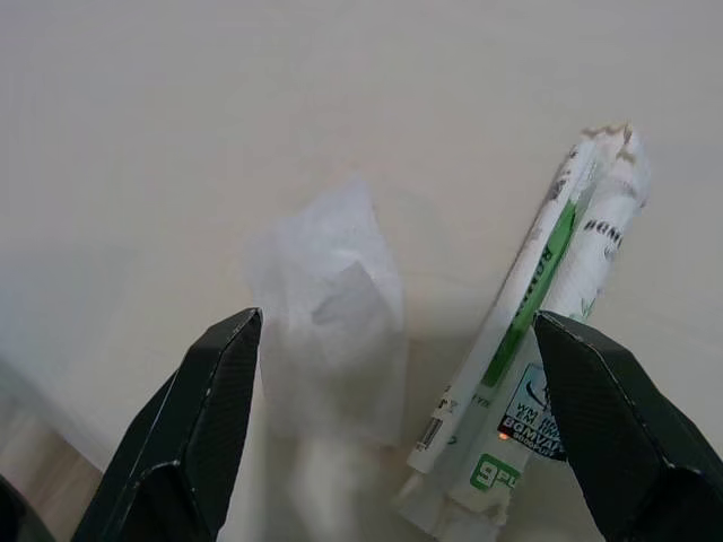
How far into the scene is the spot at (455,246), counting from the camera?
16.1 centimeters
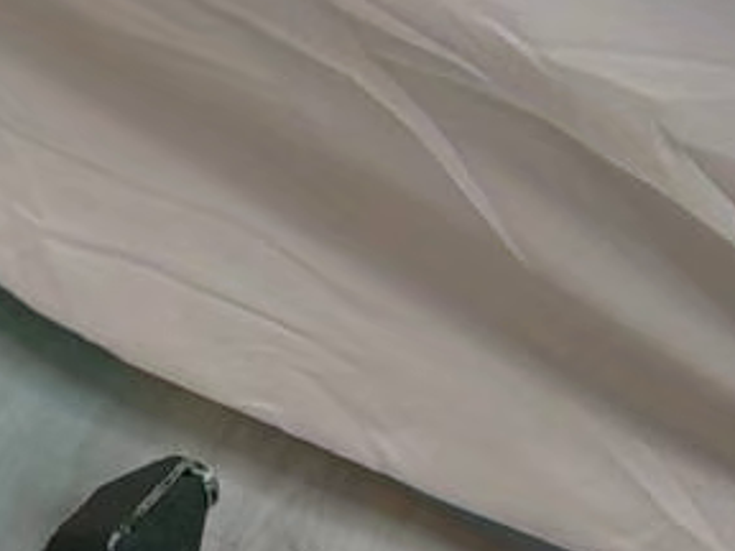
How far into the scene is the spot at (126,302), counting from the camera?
37.1 centimeters
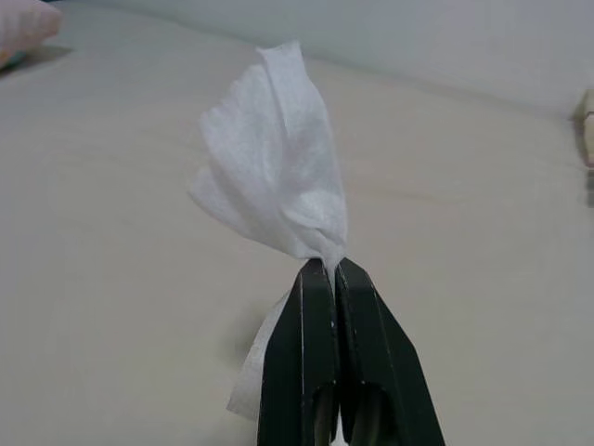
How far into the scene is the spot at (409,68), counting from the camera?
83.1 centimeters
